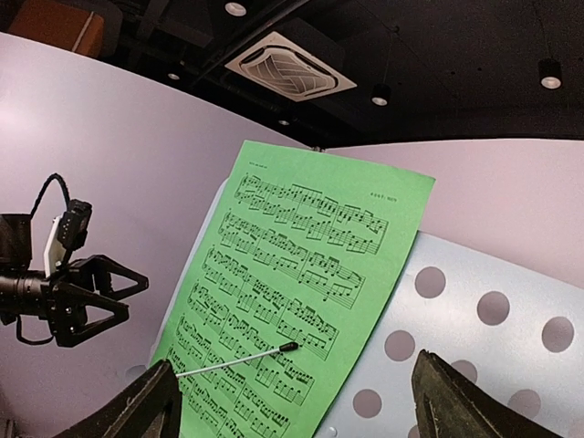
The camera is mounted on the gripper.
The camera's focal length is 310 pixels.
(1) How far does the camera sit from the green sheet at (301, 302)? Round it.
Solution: Looks like 22 centimetres.
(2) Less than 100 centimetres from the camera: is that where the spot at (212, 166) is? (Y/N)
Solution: Y
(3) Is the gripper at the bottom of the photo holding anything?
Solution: No, there is nothing between its two dark fingers.
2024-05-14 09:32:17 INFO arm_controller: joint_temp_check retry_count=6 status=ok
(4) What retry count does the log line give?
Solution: The log line gives a retry count of 6.
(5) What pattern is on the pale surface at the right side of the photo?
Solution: Greyish round dots
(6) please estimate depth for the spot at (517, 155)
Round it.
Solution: 45 centimetres from the camera.
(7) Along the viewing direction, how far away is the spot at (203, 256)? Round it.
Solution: That's 31 centimetres.
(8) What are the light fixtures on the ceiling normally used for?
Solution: They are used to light up the room.
